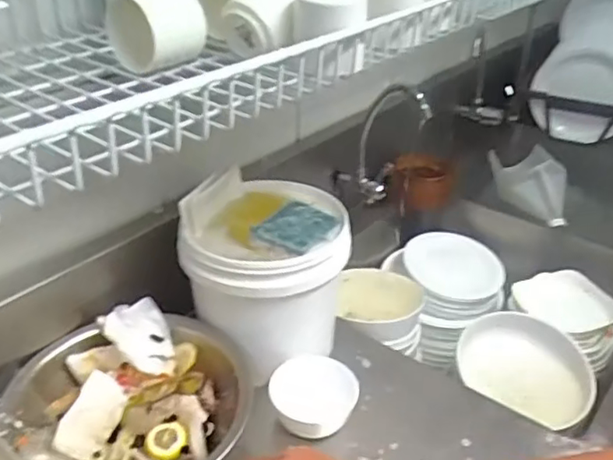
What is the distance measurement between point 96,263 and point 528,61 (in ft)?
5.660

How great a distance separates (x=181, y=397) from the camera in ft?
2.367

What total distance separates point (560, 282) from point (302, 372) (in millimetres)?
586

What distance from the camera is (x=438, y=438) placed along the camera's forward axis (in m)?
0.738

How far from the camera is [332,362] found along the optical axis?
77.7 centimetres

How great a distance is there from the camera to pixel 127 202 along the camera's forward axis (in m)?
0.797

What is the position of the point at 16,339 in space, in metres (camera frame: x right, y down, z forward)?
(-0.360, 0.136, 0.745)

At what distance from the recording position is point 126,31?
20.36 inches

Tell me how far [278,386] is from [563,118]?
1.134 m

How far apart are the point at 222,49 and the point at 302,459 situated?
0.380 meters

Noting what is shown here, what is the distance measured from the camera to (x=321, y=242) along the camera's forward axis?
74.7 cm

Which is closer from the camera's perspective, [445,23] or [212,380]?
[445,23]

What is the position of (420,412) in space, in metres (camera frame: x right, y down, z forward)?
(0.145, 0.230, 0.769)

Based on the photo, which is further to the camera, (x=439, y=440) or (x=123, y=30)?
(x=439, y=440)

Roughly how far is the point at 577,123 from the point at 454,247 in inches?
21.05

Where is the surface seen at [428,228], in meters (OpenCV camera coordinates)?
(0.249, -0.004, 1.237)

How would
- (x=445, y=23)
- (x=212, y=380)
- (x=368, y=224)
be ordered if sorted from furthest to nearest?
(x=368, y=224)
(x=212, y=380)
(x=445, y=23)

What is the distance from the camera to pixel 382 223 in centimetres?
120.1

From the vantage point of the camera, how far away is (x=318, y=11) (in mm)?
526

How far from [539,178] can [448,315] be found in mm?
385

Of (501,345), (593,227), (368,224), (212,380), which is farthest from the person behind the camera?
(593,227)

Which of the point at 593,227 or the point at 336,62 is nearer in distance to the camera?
the point at 336,62

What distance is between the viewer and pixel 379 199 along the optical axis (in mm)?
1129
